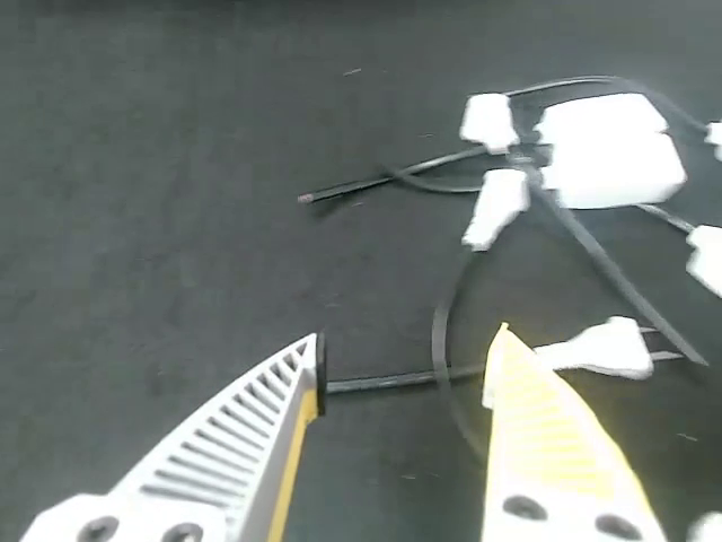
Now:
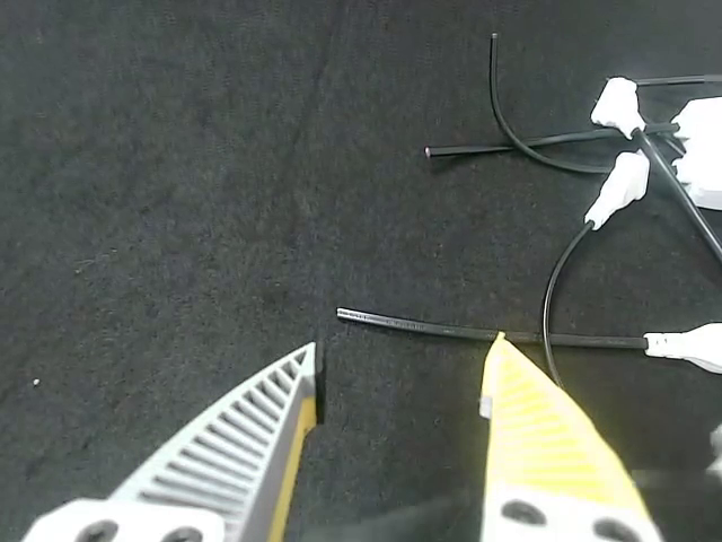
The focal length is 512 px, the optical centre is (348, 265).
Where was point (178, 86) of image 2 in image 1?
[34, 170]
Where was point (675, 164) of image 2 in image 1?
[542, 172]
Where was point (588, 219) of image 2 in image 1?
[472, 241]
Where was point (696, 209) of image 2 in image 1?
[569, 212]
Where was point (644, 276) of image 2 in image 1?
[534, 288]
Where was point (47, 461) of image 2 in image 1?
out of view
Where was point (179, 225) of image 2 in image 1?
[48, 323]
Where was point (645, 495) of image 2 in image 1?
hidden
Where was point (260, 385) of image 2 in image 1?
on the gripper
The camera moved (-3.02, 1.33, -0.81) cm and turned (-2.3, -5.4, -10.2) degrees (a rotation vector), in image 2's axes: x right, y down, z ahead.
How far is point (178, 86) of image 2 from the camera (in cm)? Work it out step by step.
Same point in image 1: (34, 170)
Lens distortion: small
Corrected for the turn = (34, 170) rotated by (2.3, 5.4, 10.2) degrees = (116, 106)
Shift in x = 116 - 178 = -62 px
Pixels from centre = 116 - 348 = -232 px
Depth = (focal length × move right - pixels from centre × move ahead) / shift = (512 × (-3.02) - (-232) × (-0.81)) / (-62) = (-1546.24 - 187.92) / (-62) = -1734.16 / (-62) = 28.0 cm
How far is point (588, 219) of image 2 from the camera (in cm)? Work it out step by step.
Same point in image 1: (472, 241)
Lens distortion: small
Corrected for the turn = (472, 241) rotated by (2.3, 5.4, 10.2) degrees = (529, 247)
Shift in x = 529 - 588 = -59 px
Pixels from centre = 529 - 348 = 181 px
Depth = (focal length × move right - pixels from centre × move ahead) / shift = (512 × (-3.02) - 181 × (-0.81)) / (-59) = (-1546.24 - (-146.61)) / (-59) = -1399.63 / (-59) = 23.7 cm
